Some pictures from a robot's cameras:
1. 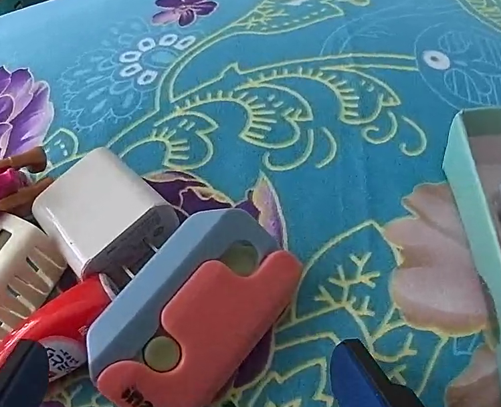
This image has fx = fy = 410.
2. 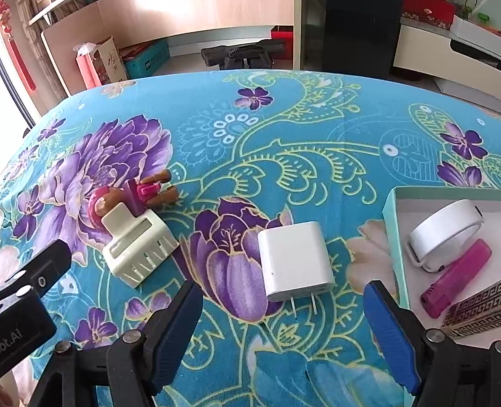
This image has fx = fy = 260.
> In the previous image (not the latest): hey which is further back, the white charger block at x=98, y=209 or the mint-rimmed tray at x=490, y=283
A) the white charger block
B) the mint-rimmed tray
A) the white charger block
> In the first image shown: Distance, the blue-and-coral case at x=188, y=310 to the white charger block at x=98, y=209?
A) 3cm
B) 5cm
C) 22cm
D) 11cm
B) 5cm
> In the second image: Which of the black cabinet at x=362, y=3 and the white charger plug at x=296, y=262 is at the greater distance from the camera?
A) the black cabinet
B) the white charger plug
A) the black cabinet
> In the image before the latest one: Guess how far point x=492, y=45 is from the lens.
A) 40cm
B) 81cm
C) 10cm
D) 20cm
D) 20cm
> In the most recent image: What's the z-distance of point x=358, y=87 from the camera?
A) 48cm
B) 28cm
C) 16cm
B) 28cm
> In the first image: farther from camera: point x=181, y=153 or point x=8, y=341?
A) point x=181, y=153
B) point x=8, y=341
A) point x=181, y=153
